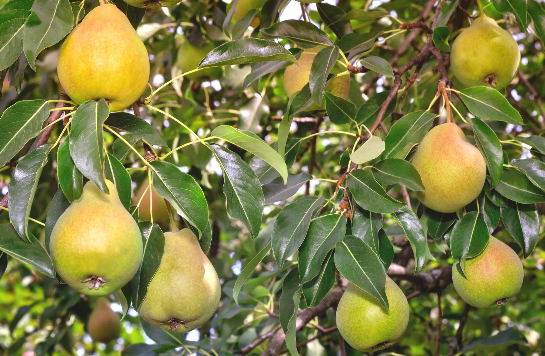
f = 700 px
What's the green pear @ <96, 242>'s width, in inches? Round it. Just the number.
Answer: 3
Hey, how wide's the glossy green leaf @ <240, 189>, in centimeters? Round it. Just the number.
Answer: 3
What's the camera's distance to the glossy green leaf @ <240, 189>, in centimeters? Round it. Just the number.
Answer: 62
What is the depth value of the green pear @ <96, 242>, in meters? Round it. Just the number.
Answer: 0.53
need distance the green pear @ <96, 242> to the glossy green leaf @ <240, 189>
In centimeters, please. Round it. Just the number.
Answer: 14
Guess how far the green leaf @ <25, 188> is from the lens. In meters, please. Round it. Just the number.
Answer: 0.57
